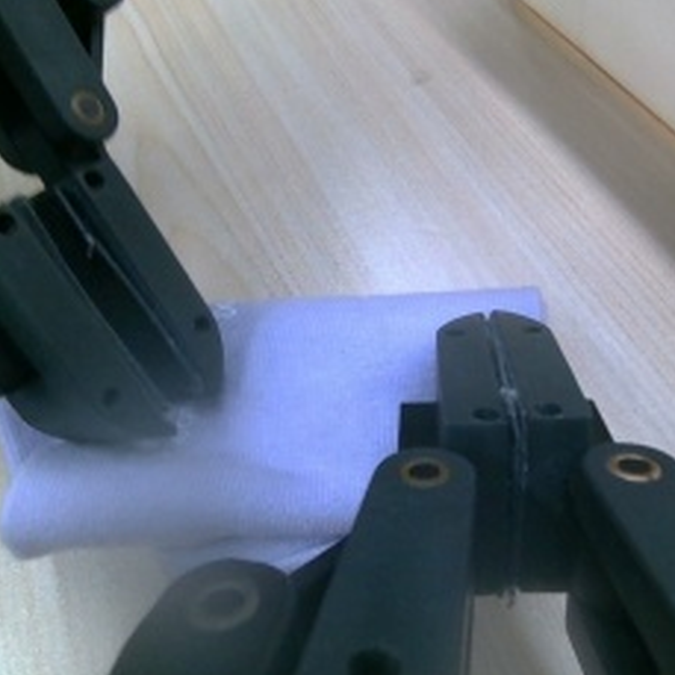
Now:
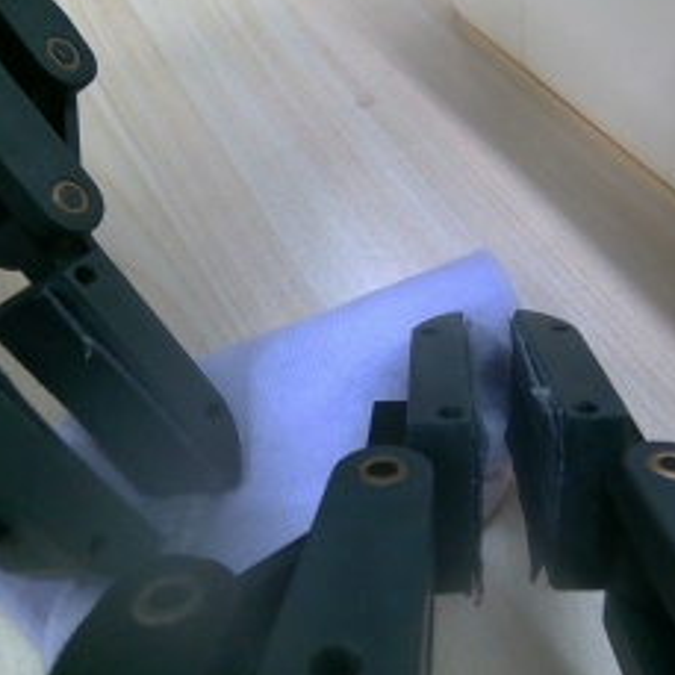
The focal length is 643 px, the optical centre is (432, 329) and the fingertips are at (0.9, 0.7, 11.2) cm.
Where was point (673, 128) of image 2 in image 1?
out of view
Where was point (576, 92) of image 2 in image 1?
[633, 77]
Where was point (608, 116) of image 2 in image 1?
[666, 102]
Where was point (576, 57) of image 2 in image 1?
[636, 42]
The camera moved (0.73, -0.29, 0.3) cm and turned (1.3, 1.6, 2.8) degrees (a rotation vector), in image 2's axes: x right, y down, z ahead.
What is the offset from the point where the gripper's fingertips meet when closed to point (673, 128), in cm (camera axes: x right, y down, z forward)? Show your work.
Same point in image 1: out of view, so can't triangulate
Depth by eye ≈ 14.0 cm
Right of the camera = (x − centre x) × depth ÷ focal length = (673 − 432) × 14.0 ÷ 643 = 5.2 cm
Down from the camera = (y − centre y) × depth ÷ focal length = (128 − 329) × 14.0 ÷ 643 = -4.4 cm
Offset = (right, down, depth) − fingertips = (5.2, -4.4, 14.0) − (0.9, 0.7, 11.2) = (4.3, -5.1, 2.8) cm
Between the fingers? no
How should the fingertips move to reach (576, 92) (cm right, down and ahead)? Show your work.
Same point in image 1: (633, 77)
Lens distortion: small
Corrected for the turn = (633, 77) rotated by (-1.3, -1.6, -2.8) degrees = (600, 87)
Parallax in x = 600 − 576 = 24 px
Pixels from centre = 600 − 432 = 168 px
Depth = (focal length × move right − pixels from centre × move ahead) ÷ parallax = (643 × 0.73 − 168 × 0.3) ÷ 24 = (469.39 − 50.4) ÷ 24 = 418.99 ÷ 24 = 17.5 cm
Right of the camera = (x − centre x) × depth ÷ focal length = (576 − 432) × 17.5 ÷ 643 = 3.9 cm
Down from the camera = (y − centre y) × depth ÷ focal length = (92 − 329) × 17.5 ÷ 643 = -6.5 cm
Offset = (right, down, depth) − fingertips = (3.9, -6.5, 17.5) − (0.9, 0.7, 11.2) = (3.0, -7.2, 6.3) cm
Between the fingers? no
